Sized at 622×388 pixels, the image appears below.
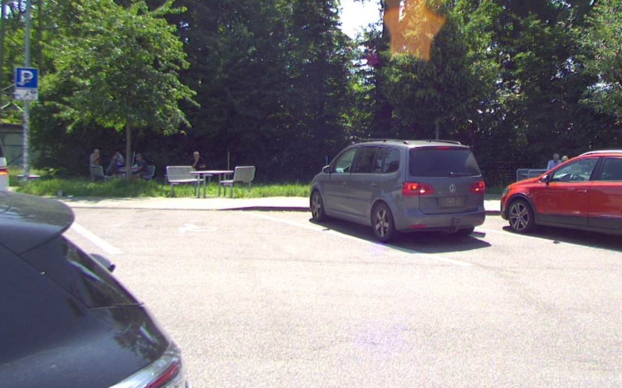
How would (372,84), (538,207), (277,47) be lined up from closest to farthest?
(538,207)
(372,84)
(277,47)

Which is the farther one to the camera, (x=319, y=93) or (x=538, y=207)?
(x=319, y=93)

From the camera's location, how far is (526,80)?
1016 inches

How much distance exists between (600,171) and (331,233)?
453 cm

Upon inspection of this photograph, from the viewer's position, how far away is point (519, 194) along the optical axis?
1001cm

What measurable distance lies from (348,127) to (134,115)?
14652 millimetres

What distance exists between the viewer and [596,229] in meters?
8.71

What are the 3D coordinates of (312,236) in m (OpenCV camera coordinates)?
(0.05, 0.67, 9.52)

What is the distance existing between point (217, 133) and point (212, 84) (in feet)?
9.62

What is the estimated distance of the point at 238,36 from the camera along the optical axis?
27.1 meters

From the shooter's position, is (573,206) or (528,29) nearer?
(573,206)

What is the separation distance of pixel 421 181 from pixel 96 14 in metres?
13.8

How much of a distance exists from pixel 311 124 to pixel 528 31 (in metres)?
11.1

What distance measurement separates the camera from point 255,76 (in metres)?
29.3

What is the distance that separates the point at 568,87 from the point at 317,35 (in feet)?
37.7

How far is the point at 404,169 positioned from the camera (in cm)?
878

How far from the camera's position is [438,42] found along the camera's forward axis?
18.1 metres

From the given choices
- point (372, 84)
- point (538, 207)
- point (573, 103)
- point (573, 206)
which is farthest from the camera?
point (372, 84)

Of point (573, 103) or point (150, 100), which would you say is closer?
point (150, 100)

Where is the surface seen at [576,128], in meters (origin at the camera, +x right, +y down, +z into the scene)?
(11.04, -2.60, 22.61)

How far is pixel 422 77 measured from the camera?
17500 mm

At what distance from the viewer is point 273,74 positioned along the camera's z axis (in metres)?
27.8

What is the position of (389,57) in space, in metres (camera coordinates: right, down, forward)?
(2.59, -4.33, 18.41)
